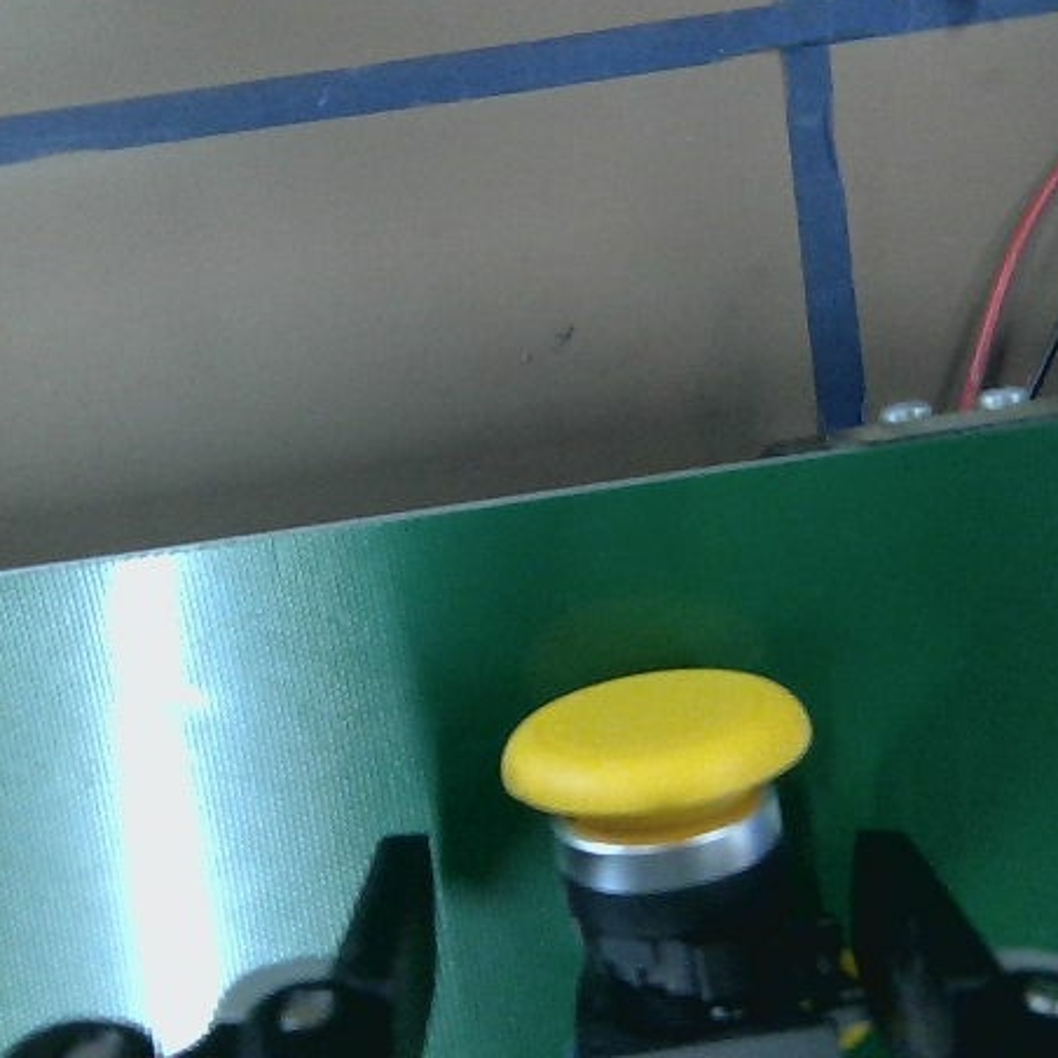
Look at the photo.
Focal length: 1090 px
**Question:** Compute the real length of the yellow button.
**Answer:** 4.2 cm

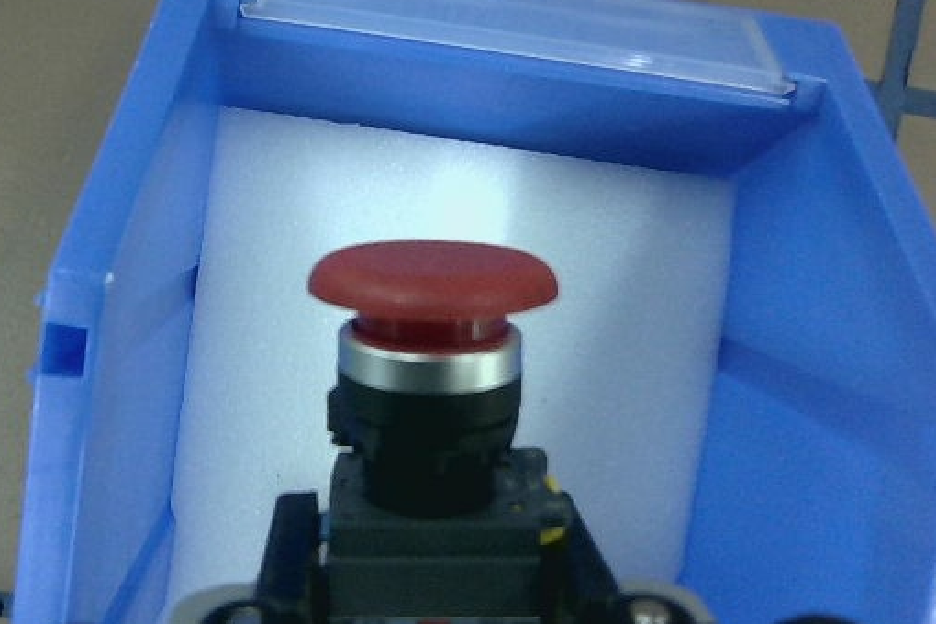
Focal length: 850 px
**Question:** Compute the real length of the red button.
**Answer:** 4.0 cm

